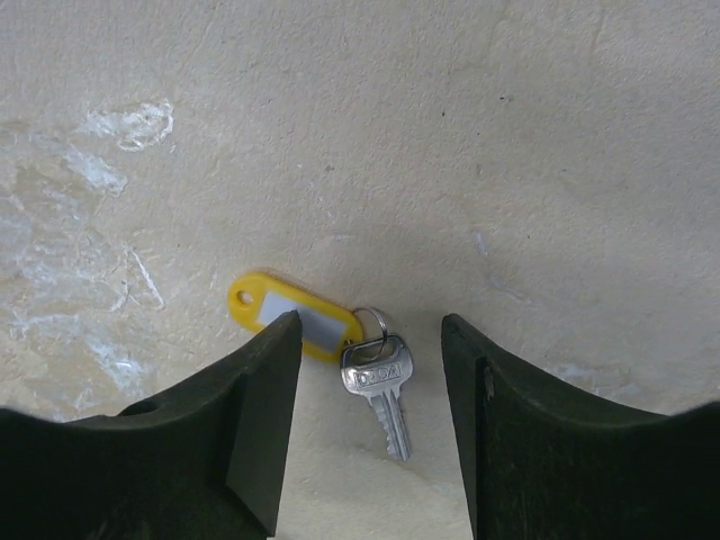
1. If the yellow tag seen at column 259, row 297 should be pushed away from the key seen at column 376, row 379, do the fingers go on its right or left side in the camera image?
right
2. After rotating the image 180 degrees, does the yellow tag seen at column 259, row 297 appear to the left of the key seen at column 376, row 379?
no
